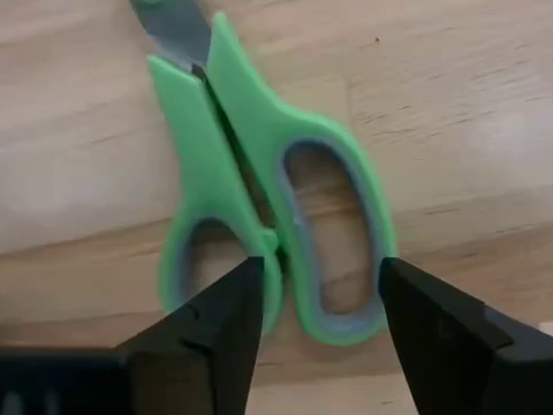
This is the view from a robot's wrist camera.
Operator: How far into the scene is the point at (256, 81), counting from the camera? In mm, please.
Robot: around 96 millimeters
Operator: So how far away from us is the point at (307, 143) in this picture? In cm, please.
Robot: around 9.8 centimeters
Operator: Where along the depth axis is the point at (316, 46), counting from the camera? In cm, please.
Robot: around 10.0 centimeters
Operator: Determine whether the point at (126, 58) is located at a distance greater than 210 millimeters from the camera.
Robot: no
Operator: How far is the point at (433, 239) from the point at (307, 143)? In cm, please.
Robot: around 4.8 centimeters
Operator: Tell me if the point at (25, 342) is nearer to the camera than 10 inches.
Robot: yes
